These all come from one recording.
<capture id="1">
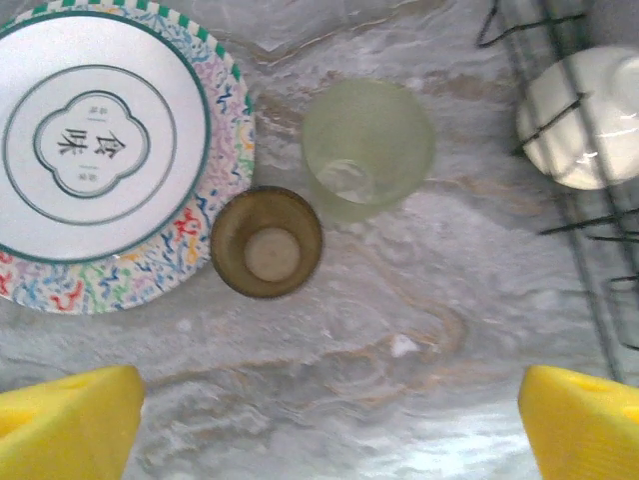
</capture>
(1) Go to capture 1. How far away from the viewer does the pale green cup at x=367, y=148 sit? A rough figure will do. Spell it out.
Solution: twenty-three centimetres
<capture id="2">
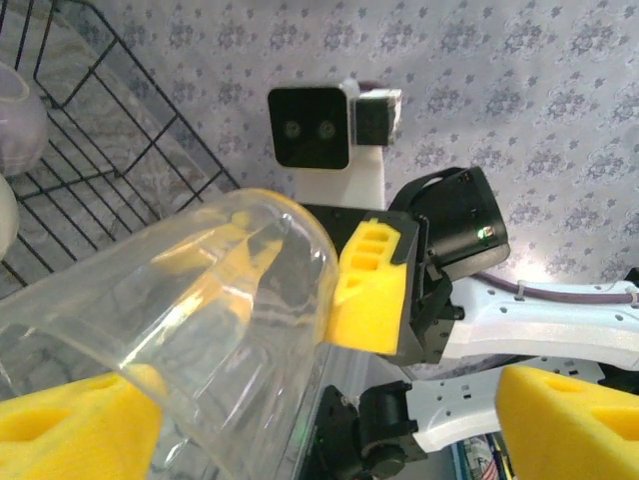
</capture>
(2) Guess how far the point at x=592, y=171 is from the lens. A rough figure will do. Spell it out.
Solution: sixty centimetres
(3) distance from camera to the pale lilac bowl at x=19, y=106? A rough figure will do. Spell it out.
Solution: thirty-four centimetres
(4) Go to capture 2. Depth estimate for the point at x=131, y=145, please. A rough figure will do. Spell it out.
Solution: fifty-five centimetres
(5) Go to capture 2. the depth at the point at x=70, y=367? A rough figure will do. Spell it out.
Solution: thirty-four centimetres
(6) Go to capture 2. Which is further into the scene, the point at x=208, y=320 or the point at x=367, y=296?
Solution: the point at x=367, y=296
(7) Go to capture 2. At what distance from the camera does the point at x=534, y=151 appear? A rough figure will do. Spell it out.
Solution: sixty centimetres
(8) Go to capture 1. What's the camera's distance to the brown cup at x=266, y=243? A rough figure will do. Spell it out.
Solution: thirty-three centimetres
